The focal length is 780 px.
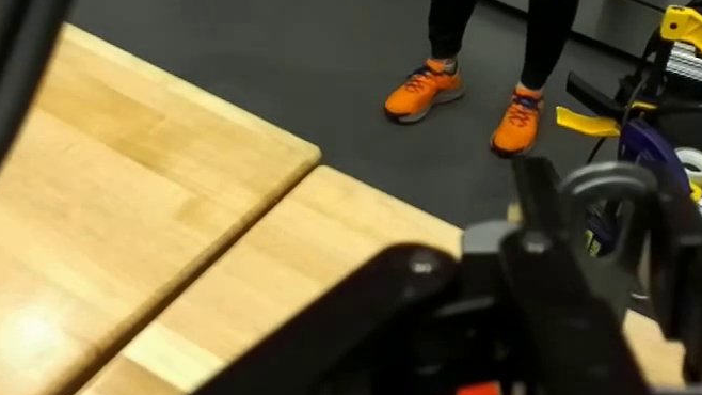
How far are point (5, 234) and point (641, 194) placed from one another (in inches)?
18.72

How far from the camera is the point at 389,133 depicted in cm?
219.6

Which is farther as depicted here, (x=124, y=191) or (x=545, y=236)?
(x=124, y=191)

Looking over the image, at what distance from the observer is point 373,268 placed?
121mm

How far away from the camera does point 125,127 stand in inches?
24.46

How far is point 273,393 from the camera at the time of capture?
9.6cm

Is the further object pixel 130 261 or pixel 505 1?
pixel 505 1

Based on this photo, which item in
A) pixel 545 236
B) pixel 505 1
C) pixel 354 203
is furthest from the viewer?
pixel 505 1

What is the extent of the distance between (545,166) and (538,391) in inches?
2.90

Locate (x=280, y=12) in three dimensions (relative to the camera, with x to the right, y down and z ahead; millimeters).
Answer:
(-233, -618, 2619)

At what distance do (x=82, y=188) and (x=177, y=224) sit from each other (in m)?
0.075

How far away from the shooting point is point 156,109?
640 mm

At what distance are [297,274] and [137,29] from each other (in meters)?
2.162

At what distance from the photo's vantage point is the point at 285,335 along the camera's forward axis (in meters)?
0.106

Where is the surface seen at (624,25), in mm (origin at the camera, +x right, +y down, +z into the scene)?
(900, -567, 2457)

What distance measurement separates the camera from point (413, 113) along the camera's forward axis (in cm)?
221.7

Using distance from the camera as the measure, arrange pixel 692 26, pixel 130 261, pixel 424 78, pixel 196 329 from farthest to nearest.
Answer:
1. pixel 424 78
2. pixel 692 26
3. pixel 130 261
4. pixel 196 329

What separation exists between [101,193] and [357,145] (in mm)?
1603

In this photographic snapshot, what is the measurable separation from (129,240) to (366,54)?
1.994 metres

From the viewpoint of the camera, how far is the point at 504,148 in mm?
2125

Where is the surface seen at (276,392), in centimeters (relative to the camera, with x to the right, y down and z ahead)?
(-0.8, 2.3, 9.6)

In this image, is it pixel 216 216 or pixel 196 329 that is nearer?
pixel 196 329

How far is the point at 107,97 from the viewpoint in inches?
25.52
